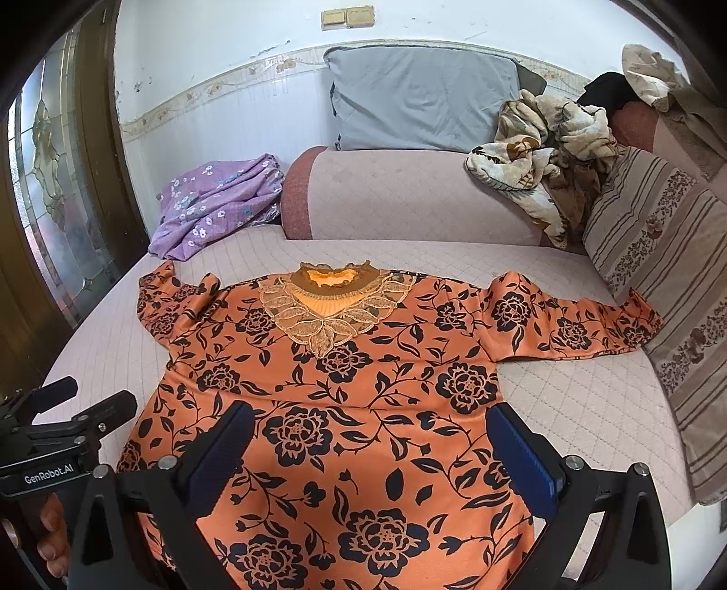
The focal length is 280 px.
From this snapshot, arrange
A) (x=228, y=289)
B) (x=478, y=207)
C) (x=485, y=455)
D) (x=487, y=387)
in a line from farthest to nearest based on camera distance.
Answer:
(x=478, y=207) → (x=228, y=289) → (x=487, y=387) → (x=485, y=455)

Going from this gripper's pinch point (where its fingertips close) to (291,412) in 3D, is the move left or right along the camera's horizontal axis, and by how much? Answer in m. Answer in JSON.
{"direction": "left", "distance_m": 0.086}

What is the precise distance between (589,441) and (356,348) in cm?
34.3

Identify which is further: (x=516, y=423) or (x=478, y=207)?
(x=478, y=207)

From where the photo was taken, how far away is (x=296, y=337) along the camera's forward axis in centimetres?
40.0

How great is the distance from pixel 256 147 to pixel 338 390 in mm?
925

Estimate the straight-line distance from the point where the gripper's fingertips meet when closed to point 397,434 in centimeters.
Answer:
16.9

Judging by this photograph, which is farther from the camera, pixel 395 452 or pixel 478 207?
pixel 478 207

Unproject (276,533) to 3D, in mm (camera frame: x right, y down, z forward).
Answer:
(-85, 202, 193)

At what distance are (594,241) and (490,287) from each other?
39.5 centimetres

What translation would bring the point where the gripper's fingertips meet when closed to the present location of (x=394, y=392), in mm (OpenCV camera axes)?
(31, 54, 196)

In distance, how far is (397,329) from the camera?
410mm

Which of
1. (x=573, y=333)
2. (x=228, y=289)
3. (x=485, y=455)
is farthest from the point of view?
(x=228, y=289)

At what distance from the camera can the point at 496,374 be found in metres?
0.341

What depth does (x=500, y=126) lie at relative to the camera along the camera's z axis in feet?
1.838

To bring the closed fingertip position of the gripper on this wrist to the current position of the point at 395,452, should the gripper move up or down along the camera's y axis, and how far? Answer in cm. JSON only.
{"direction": "down", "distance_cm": 10.1}

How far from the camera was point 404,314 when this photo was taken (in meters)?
0.434

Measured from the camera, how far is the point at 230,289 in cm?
49.7

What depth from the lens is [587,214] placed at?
1.766 feet

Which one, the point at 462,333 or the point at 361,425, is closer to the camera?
the point at 361,425

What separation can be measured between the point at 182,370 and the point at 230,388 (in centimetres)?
9.1

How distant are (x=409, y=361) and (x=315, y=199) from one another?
50.0 cm

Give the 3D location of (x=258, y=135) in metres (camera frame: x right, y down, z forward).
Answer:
(-0.387, -0.646, 0.785)

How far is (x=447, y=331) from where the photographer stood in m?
0.400

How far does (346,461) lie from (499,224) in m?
0.643

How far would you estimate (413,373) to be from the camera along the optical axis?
1.133 ft

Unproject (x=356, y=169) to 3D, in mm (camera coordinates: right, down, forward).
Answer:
(-27, -375, 642)
